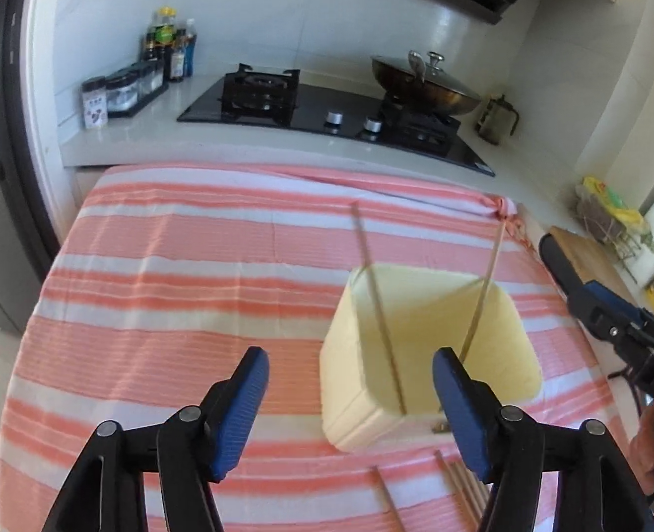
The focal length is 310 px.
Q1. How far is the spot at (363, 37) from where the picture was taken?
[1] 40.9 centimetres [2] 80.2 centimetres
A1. [2] 80.2 centimetres

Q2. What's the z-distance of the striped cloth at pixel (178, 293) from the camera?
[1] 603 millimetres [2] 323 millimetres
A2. [2] 323 millimetres

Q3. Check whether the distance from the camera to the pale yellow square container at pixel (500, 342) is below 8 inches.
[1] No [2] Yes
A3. [1] No

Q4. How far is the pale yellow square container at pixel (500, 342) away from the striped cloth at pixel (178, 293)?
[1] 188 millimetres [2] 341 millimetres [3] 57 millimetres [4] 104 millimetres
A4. [2] 341 millimetres

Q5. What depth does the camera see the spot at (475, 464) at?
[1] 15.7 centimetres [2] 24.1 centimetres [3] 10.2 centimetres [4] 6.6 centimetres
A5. [4] 6.6 centimetres

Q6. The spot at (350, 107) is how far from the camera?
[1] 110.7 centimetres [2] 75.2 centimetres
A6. [2] 75.2 centimetres

